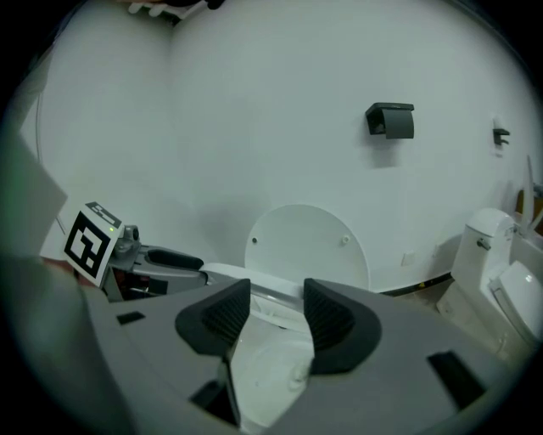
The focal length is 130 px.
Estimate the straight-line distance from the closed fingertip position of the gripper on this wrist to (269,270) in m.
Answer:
0.29

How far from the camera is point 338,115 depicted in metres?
0.41

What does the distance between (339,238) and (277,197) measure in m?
0.39

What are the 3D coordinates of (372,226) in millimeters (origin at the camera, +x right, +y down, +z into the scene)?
(466, 52, 527)

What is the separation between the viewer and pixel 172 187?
0.62 metres

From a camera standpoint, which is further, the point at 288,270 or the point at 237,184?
the point at 237,184

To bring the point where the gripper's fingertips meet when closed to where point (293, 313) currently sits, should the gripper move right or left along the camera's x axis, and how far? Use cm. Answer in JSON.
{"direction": "right", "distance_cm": 6.9}

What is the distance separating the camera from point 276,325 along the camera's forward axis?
1.179 feet

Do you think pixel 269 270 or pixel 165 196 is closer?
pixel 269 270

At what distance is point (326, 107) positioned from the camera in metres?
0.41

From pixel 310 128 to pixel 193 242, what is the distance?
2.941 ft

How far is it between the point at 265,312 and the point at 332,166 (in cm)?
63.4

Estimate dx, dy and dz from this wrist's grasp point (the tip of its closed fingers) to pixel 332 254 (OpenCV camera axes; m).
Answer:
(0.145, 0.042, 0.184)

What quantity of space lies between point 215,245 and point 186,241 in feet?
0.69

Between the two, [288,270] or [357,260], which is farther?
[288,270]

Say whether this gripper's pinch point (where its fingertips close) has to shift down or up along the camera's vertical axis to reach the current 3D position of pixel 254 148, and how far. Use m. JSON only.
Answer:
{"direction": "up", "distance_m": 0.363}

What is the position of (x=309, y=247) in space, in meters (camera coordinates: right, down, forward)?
(0.086, 0.082, 0.316)

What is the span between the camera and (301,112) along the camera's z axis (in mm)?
443

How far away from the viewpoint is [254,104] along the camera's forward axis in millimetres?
469

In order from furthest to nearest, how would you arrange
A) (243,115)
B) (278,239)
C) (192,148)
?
(192,148) → (243,115) → (278,239)

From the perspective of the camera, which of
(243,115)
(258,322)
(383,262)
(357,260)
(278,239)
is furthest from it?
(383,262)

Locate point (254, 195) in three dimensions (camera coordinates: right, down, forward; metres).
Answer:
(-0.103, -0.099, 0.632)

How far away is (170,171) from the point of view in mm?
611

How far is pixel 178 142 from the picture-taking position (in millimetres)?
634

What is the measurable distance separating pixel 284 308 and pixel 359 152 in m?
0.66

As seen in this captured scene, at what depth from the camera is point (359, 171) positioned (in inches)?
18.45

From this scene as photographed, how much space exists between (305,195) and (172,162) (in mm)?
793
